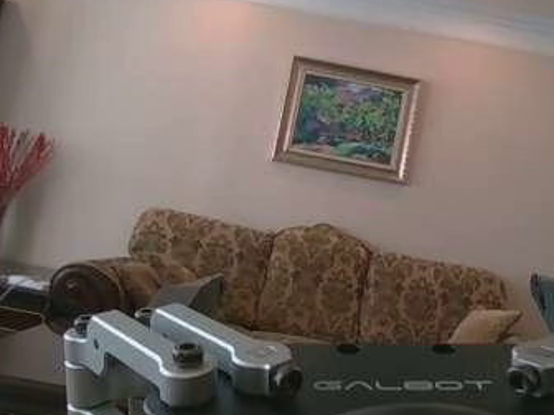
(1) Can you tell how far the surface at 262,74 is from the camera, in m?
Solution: 3.761 meters
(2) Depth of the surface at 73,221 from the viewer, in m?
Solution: 3.791 meters
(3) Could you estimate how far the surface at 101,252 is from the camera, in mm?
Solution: 3774 millimeters
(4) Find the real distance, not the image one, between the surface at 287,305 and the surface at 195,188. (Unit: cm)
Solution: 89.0 centimeters
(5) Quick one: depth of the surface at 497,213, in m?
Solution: 3.628 meters
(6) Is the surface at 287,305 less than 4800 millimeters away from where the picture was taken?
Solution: Yes
